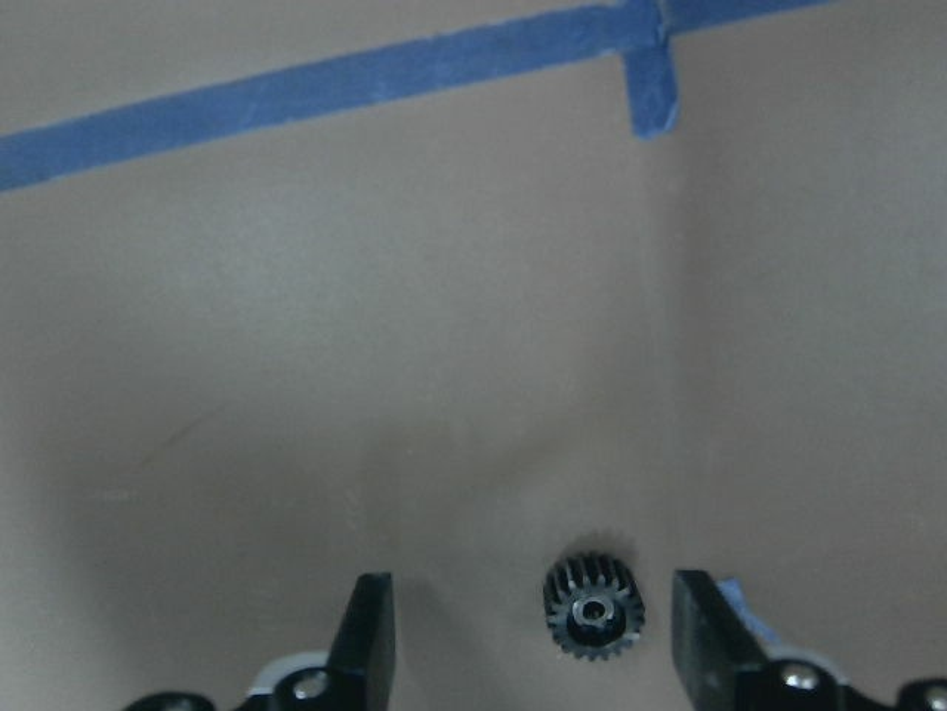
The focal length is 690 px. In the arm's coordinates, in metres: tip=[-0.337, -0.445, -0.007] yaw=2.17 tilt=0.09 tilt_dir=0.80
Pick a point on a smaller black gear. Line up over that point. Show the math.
Smaller black gear: at (589, 591)
Going straight down, the gripper lands at: (530, 600)
Error right in the picture ≈ 0.012 m
Error up in the picture ≈ 0.007 m
Picture right, in the arm's axes = (cos(yaw), sin(yaw)) = (cos(2.17), sin(2.17)) = (-0.564, 0.826)
Picture up, in the arm's axes = (-sin(yaw), cos(yaw)) = (-0.826, -0.564)
Move = error right × picture right + error up × picture up = 0.012 × (-0.564, 0.826) + 0.007 × (-0.826, -0.564) = (-0.013, 0.006) m
Goal = tip + move = (-0.337, -0.445) + (-0.013, 0.006) = (-0.350, -0.439) m
Distance to move = √((-0.013)² + 0.006²) = 0.014 m
Lined up before the move (within 0.02 m)? 0.014 < 0.02, so yes
